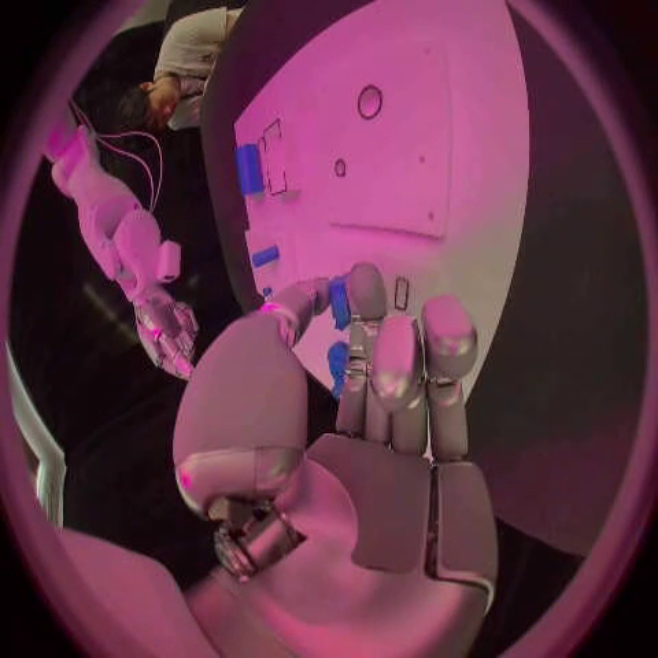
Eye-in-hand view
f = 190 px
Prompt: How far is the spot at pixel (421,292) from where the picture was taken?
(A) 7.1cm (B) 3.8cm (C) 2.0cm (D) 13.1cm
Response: D

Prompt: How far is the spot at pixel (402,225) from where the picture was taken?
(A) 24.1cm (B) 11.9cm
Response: B

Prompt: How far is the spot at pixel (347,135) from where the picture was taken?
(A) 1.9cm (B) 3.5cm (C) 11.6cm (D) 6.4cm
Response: C

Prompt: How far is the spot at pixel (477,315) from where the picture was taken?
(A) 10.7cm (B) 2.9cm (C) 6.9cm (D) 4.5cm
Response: A

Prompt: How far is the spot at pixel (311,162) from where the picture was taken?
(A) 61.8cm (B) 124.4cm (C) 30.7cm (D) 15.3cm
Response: D

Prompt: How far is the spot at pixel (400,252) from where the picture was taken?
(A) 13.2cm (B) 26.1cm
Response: A

